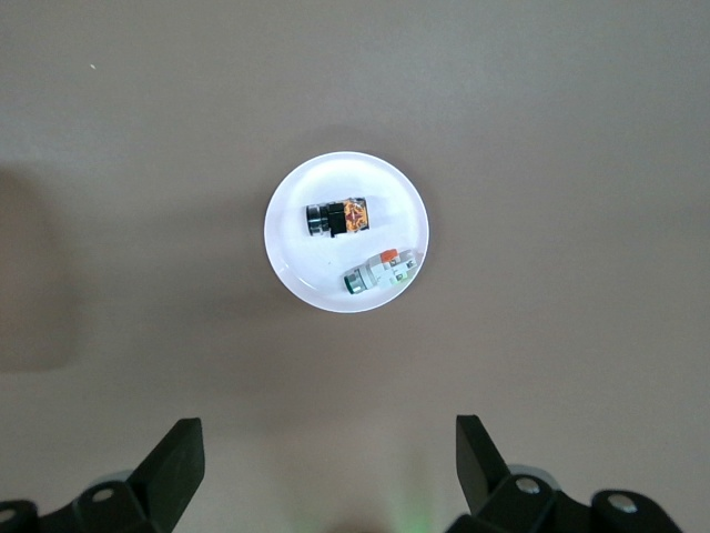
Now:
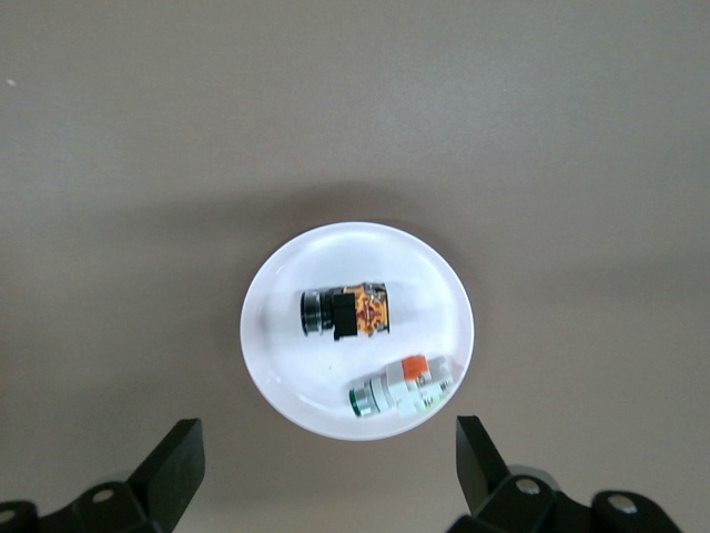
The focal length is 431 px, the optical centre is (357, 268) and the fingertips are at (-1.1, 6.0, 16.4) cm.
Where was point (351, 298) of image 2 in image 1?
[341, 206]
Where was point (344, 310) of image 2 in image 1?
[336, 215]
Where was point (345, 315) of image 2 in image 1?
[337, 218]
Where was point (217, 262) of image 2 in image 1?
[245, 188]
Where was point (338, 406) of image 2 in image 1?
[336, 292]
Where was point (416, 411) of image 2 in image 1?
[391, 284]
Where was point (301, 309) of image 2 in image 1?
[306, 216]
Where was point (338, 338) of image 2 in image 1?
[334, 235]
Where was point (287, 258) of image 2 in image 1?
[294, 183]
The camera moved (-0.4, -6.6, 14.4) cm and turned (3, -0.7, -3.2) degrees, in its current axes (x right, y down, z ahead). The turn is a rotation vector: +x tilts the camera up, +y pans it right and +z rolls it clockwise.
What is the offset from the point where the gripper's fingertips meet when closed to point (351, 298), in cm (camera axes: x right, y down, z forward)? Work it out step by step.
Same point in image 1: (341, 206)
Lens distortion: small
With the camera's turn undone = (341, 206) rotated by (-3, 0.7, 3.2) degrees = (349, 228)
Disparity in y = 228 - 298 = -70 px
Pixels from centre = 228 - 268 = -40 px
Depth = (focal length × move down - pixels from centre × move ahead) / disparity = (431 × (-6.6) - (-40) × 14.4) / (-70) = (-2844.6 - (-576)) / (-70) = -2268.6 / (-70) = 32.4 cm
Right of the camera = (x - centre x) × depth / focal length = (351 - 357) × 32.4 / 431 = -0.5 cm
Down from the camera = (y - centre y) × depth / focal length = (298 - 268) × 32.4 / 431 = 2.3 cm
Offset = (right, down, depth) - fingertips = (-0.5, 2.3, 32.4) - (-1.1, 6.0, 16.4) = (0.6, -3.7, 16.0) cm
Would the fingertips close on that exact spot? no
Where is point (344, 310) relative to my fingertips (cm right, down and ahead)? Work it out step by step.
Same point in image 1: (336, 215)
Lens distortion: small
With the camera's turn undone = (336, 215) rotated by (-3, 0.7, 3.2) degrees = (344, 237)
Disparity in y = 237 - 310 = -73 px
Pixels from centre = 237 - 268 = -31 px
Depth = (focal length × move down - pixels from centre × move ahead) / disparity = (431 × (-6.6) - (-31) × 14.4) / (-73) = (-2844.6 - (-446.4)) / (-73) = -2398.2 / (-73) = 32.9 cm
Right of the camera = (x - centre x) × depth / focal length = (344 - 357) × 32.9 / 431 = -1.0 cm
Down from the camera = (y - centre y) × depth / focal length = (310 - 268) × 32.9 / 431 = 3.2 cm
Offset = (right, down, depth) - fingertips = (-1.0, 3.2, 32.9) - (-1.1, 6.0, 16.4) = (0.1, -2.8, 16.5) cm
Would the fingertips close on that exact spot? no
